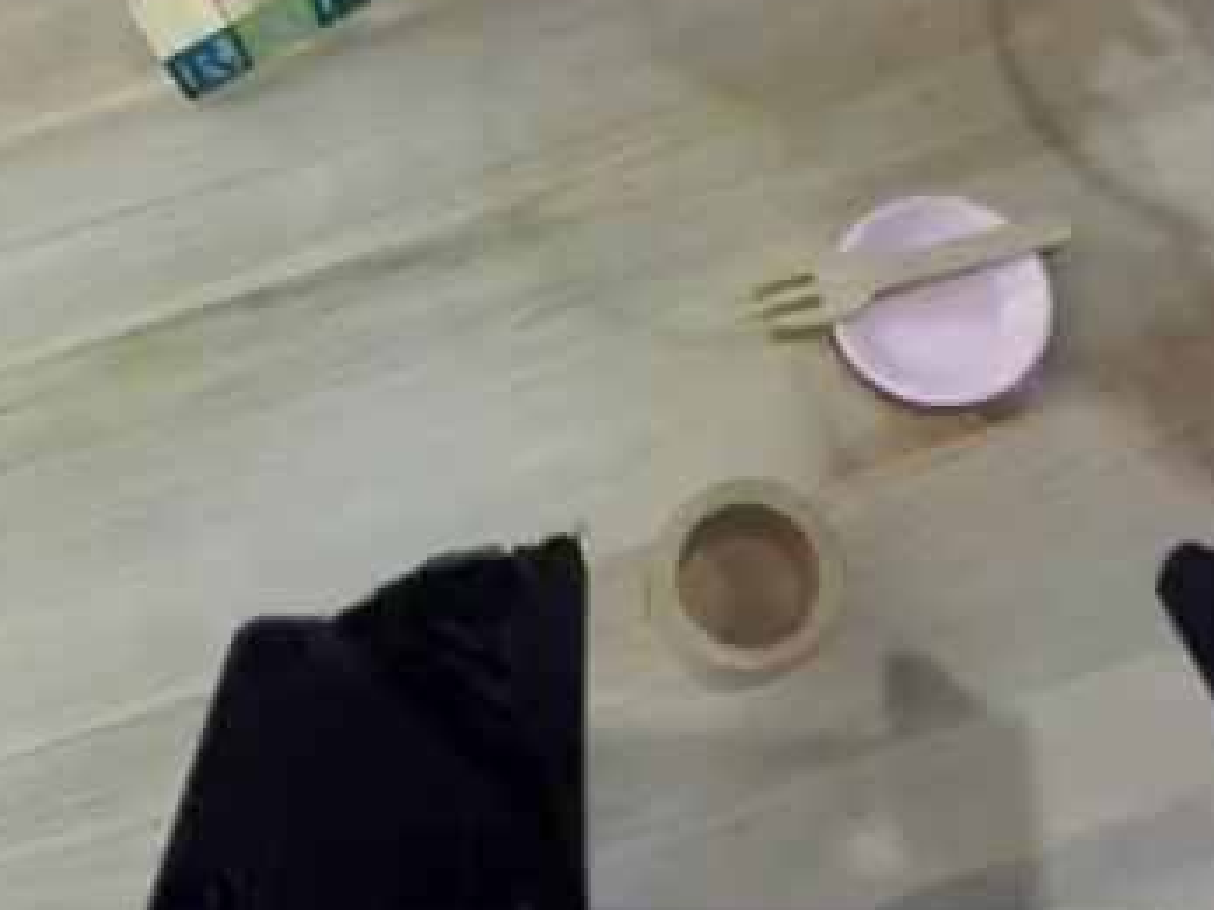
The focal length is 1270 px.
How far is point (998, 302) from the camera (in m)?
0.458
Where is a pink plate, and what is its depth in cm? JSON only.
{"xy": [949, 341], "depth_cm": 45.6}
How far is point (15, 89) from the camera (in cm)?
50.0
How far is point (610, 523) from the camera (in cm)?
45.0
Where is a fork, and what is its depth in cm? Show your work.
Position in the image: (816, 299)
Opposite edges: (757, 317), (1067, 230)
Size in the image = sqrt((1067 - 757)^2 + (317 - 230)^2) = 322 px
Real size: about 11.4 cm
Distance = focal length * real size / size in the image = 1270 * 11.4 / 322 = 45.0 cm
